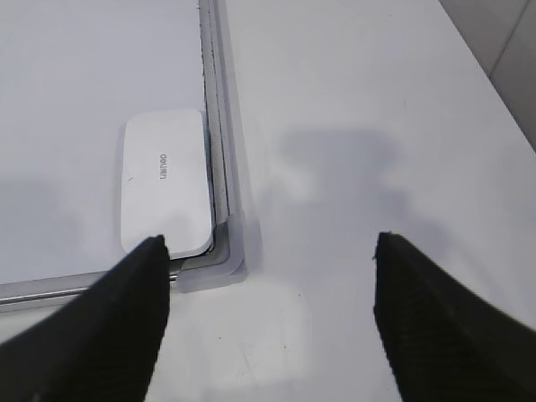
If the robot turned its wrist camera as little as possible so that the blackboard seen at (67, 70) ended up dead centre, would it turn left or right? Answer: left
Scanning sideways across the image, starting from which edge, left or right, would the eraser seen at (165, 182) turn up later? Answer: right
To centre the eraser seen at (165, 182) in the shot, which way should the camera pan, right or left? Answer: left
